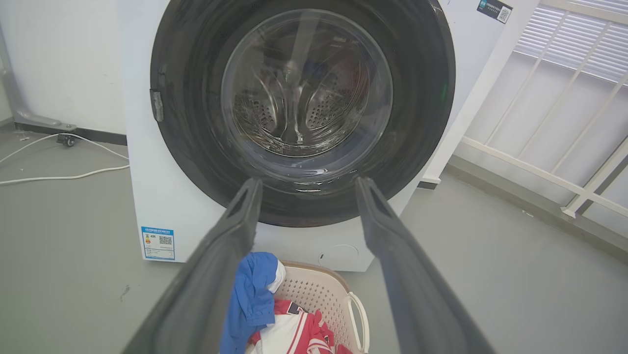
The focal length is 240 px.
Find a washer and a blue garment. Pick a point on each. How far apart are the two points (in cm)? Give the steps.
Washer: pixel (288, 92), depth ≈ 45.4 cm
Blue garment: pixel (251, 304), depth ≈ 47.6 cm
Difference in the image plane ≈ 41.9 cm
Depth difference = 47.6 - 45.4 = 2.2 cm
Straight-line distance = sqrt(difference in the image plane^2 + depth difference^2) = sqrt(41.9^2 + 2.2^2) = 42.0 cm
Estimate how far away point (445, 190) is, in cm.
142.7
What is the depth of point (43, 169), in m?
0.783
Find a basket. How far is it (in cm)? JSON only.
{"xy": [315, 286], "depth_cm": 56.5}
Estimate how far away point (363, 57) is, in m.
0.404
